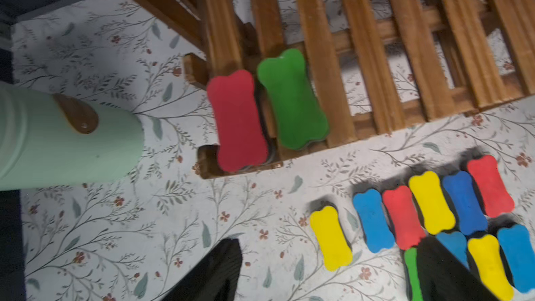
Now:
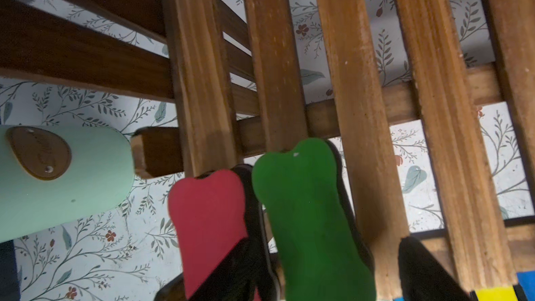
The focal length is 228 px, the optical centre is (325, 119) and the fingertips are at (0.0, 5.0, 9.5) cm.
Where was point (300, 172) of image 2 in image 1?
[284, 66]
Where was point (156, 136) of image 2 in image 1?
[196, 59]
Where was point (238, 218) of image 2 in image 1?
[250, 94]
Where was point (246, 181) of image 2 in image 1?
[254, 74]
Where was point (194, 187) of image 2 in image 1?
[224, 80]
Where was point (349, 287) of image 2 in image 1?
[313, 121]
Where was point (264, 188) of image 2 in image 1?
[264, 75]
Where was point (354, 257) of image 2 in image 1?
[315, 106]
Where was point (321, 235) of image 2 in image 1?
[297, 97]
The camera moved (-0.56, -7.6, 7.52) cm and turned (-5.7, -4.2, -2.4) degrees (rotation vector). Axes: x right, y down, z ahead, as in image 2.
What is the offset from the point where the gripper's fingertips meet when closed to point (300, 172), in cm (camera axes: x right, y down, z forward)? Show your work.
Match in image 1: (284, 66)
Lens distortion: small
Without the rotation = (284, 66) rotated by (5.7, 4.2, 2.4) degrees = (303, 41)
Disparity in y = 41 - 172 = -131 px
Pixels from centre = 41 - 119 = -78 px
Depth = (focal length × move down - pixels from centre × move ahead) / disparity = (228 × (-7.6) - (-78) × 7.52) / (-131) = (-1732.8 - (-586.56)) / (-131) = -1146.24 / (-131) = 8.7 cm
Right of the camera = (x - centre x) × depth / focal length = (300 - 325) × 8.7 / 228 = -1.0 cm
Down from the camera = (y - centre y) × depth / focal length = (172 - 119) × 8.7 / 228 = 2.0 cm
Offset = (right, down, depth) - fingertips = (-1.0, 2.0, 8.7) - (0.0, 5.0, 9.5) = (-1.0, -3.0, -0.8) cm
Between the fingers? no
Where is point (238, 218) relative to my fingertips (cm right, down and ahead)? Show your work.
Match in image 1: (250, 94)
Lens distortion: small
Without the rotation = (250, 94) rotated by (5.7, 4.2, 2.4) degrees = (269, 69)
Disparity in y = 69 - 218 = -149 px
Pixels from centre = 69 - 119 = -50 px
Depth = (focal length × move down - pixels from centre × move ahead) / disparity = (228 × (-7.6) - (-50) × 7.52) / (-149) = (-1732.8 - (-376)) / (-149) = -1356.8 / (-149) = 9.1 cm
Right of the camera ≈ -3.4 cm
Down from the camera ≈ 3.7 cm
Offset = (right, down, depth) - fingertips = (-3.4, 3.7, 9.1) - (0.0, 5.0, 9.5) = (-3.4, -1.3, -0.4) cm
Between the fingers? maybe
